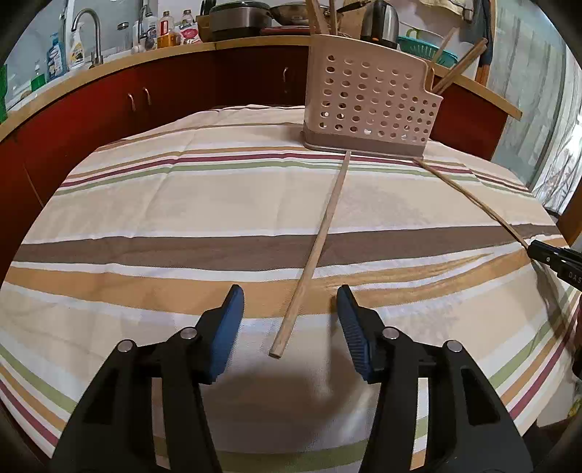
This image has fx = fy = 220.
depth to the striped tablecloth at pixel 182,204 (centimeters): 18.2
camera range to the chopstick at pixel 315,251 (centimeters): 15.2
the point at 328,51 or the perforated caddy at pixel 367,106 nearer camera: point at 328,51
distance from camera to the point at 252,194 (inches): 7.7
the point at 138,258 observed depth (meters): 0.139
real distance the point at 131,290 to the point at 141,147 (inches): 10.3
